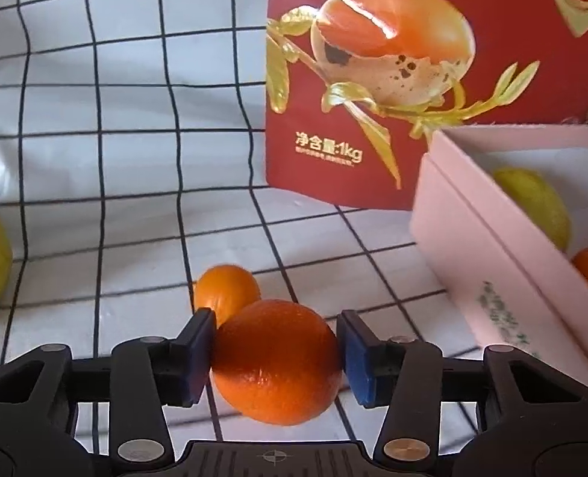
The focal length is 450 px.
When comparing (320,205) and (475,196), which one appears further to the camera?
(320,205)

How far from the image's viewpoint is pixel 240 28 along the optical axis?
0.27 m

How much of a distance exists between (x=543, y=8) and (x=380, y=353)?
21.0cm

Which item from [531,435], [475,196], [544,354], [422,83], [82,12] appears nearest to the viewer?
[531,435]

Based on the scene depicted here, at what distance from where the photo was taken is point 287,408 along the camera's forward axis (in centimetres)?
12.9

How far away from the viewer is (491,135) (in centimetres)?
22.2

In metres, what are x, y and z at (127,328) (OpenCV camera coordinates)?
(-0.076, 0.042, 0.195)

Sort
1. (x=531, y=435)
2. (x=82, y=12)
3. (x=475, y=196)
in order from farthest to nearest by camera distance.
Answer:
1. (x=82, y=12)
2. (x=475, y=196)
3. (x=531, y=435)

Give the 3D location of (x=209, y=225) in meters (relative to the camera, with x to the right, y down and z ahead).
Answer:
(-0.049, -0.008, 0.258)

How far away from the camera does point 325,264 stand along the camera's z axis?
23.4cm

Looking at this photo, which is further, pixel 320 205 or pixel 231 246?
pixel 320 205

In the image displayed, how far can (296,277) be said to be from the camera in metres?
0.23

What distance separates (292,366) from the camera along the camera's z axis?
129 mm

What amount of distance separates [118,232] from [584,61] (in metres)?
0.30

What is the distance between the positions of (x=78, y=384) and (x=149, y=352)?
18 millimetres

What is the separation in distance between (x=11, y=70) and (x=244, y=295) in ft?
0.69

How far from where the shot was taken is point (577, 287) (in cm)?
12.7

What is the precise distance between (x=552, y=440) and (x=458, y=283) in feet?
0.50

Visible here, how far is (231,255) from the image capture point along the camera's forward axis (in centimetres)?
23.9

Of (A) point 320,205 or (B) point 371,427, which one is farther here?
(A) point 320,205

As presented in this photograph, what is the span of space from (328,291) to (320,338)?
0.09 metres

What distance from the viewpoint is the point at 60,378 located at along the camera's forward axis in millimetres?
76

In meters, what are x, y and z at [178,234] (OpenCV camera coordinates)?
(-0.065, -0.002, 0.250)
